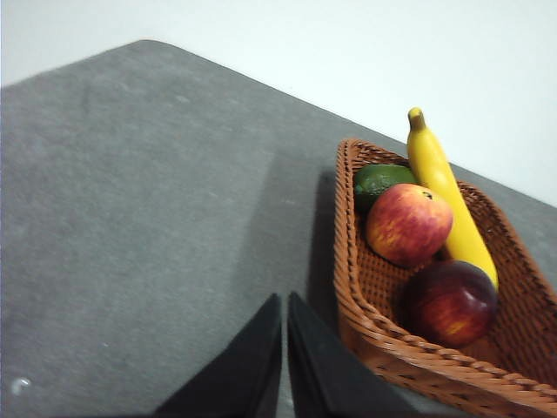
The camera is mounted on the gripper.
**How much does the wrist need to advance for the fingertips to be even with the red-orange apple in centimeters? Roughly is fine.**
20 cm

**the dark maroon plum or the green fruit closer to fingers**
the dark maroon plum

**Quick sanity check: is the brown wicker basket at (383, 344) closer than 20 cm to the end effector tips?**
yes

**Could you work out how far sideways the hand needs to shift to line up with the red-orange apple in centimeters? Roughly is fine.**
right by 10 cm

